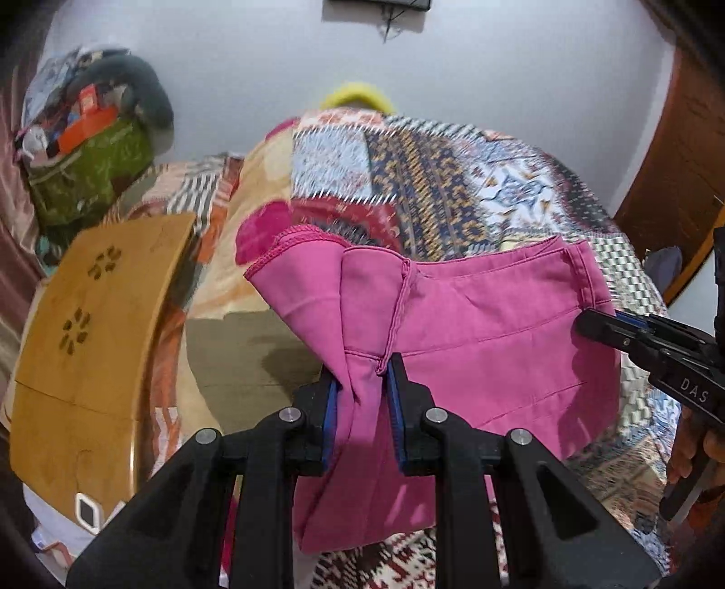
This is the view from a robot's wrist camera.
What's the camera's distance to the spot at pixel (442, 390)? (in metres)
0.12 metres
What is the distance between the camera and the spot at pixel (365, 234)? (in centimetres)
36 centimetres
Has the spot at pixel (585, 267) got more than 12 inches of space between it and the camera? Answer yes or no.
No
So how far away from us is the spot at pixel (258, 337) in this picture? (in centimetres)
23 centimetres
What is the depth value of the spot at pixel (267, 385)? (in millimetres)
196 millimetres
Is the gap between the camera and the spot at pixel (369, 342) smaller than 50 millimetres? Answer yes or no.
No
